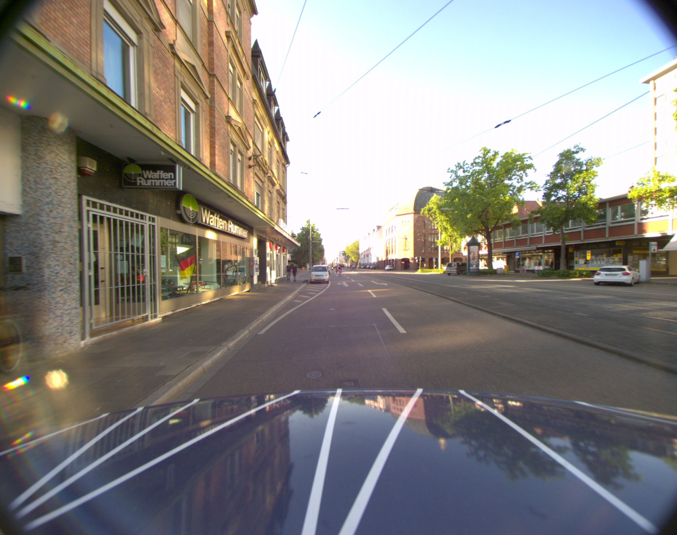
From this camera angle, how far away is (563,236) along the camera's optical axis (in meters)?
24.9

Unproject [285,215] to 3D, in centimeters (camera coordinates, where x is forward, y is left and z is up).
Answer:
(2475, 568, 567)

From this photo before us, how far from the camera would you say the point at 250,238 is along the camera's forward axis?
13.2 metres

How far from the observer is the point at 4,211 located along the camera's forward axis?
3389 mm

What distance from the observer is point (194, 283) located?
768cm

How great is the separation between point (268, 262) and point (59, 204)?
44.1 feet

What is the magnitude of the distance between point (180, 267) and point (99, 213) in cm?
403

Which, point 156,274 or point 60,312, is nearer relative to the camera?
point 60,312

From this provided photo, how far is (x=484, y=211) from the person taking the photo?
3274 cm

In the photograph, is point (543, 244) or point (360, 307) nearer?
point (360, 307)

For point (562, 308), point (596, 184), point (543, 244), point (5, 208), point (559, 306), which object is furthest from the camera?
point (543, 244)

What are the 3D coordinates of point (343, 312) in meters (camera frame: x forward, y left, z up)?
(8.27, -0.12, -1.47)

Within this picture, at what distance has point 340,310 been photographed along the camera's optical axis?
28.2ft

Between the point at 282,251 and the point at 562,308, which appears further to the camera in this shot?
the point at 282,251

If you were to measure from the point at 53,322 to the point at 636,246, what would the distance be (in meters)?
43.3

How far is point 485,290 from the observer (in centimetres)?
1285

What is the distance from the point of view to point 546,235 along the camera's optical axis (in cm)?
3105

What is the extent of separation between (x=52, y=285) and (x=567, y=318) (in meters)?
11.0

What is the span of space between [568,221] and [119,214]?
4067 centimetres

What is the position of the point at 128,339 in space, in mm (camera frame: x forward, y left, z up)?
(5117, 4551, -1491)

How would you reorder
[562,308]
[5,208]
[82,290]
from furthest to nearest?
[562,308], [82,290], [5,208]

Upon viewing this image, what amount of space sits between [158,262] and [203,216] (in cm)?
245

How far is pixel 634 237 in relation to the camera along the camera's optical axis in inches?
892
